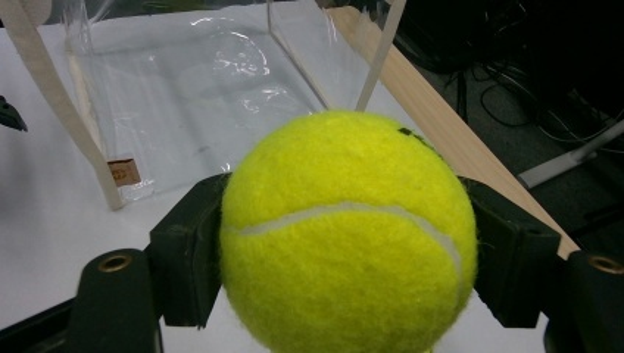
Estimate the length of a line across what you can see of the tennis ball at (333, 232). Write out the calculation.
True size ≈ 5.6 cm
Endpoints: (221, 232), (474, 232)
Apparent size = 474 − 221 = 253 px
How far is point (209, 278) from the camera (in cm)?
7.5
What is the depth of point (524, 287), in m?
0.070
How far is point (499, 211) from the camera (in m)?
0.076
